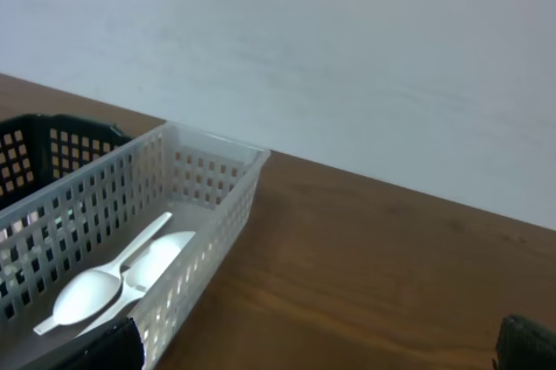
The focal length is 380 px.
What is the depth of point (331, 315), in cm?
34.5
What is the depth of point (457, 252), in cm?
48.2
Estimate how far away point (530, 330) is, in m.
0.08
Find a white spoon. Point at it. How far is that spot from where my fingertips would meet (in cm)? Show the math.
Where the fingertips would meet: at (311, 347), depth: about 9.5 cm
White spoon: at (90, 290), depth: about 28.7 cm
Ahead = object depth - fingertip depth = 28.7 - 9.5 = 19.2 cm
Right of the fingertips: about -16.8 cm
Down from the fingertips: about 2.7 cm
Total distance = sqrt(ahead^2 + right^2 + down^2) = sqrt(19.2^2 + (-16.8)^2 + 2.7^2) = 25.7 cm
